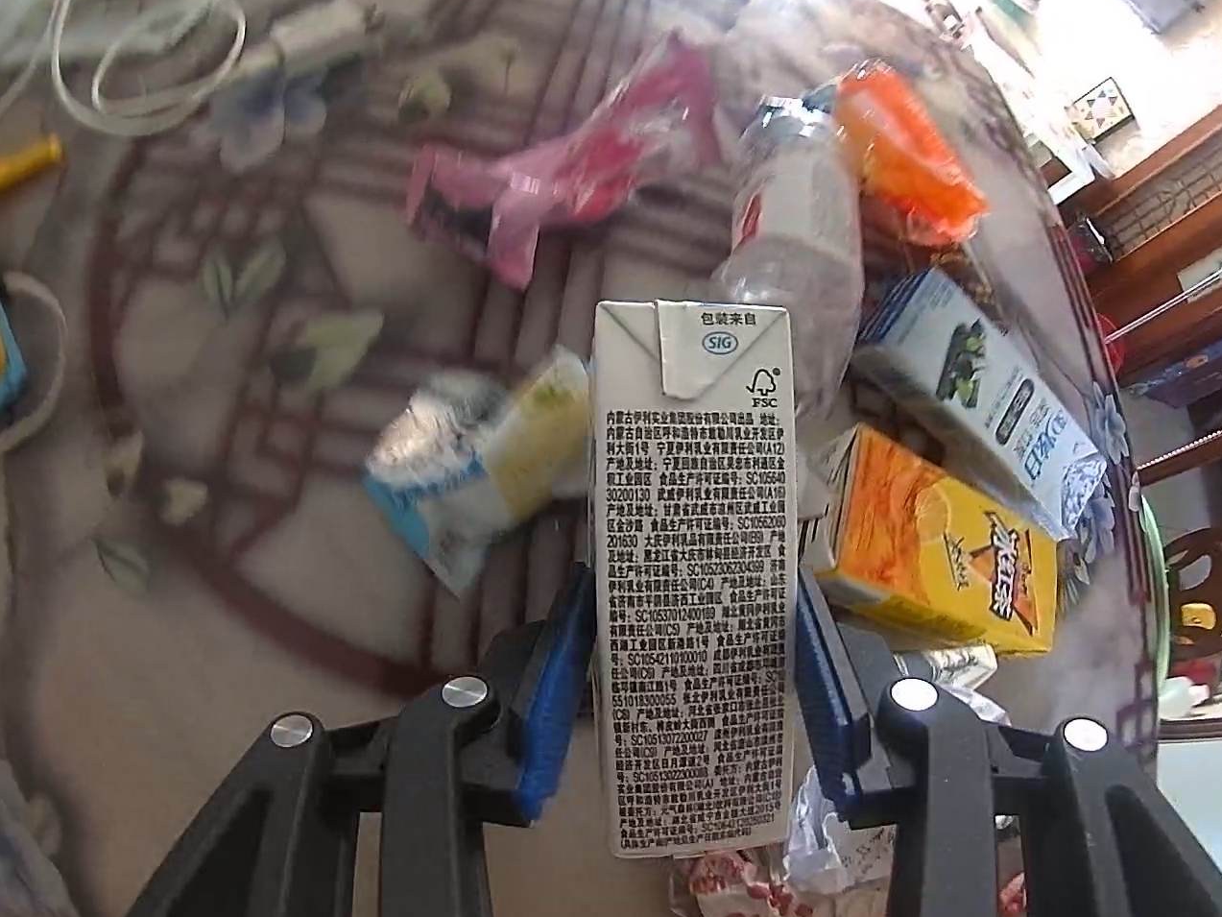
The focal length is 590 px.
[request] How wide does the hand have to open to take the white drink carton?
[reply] Roughly 36mm.
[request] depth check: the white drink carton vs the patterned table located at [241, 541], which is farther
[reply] The patterned table.
